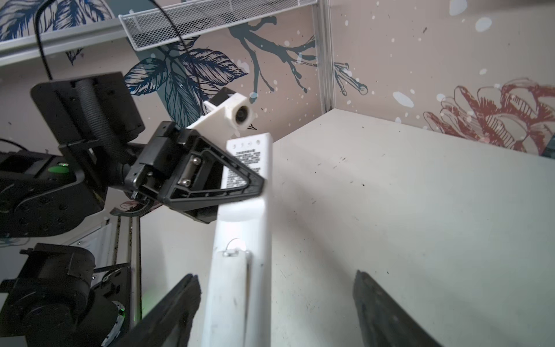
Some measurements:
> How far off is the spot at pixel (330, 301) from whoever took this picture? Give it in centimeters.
Around 26.2 cm
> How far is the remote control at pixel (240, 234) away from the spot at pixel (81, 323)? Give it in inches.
Around 10.9 in
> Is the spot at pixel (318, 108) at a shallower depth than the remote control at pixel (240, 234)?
Nope
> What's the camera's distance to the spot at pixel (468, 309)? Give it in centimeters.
Around 22.3 cm
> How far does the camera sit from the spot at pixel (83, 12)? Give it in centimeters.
Around 38.8 cm
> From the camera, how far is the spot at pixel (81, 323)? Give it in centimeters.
Around 25.0 cm
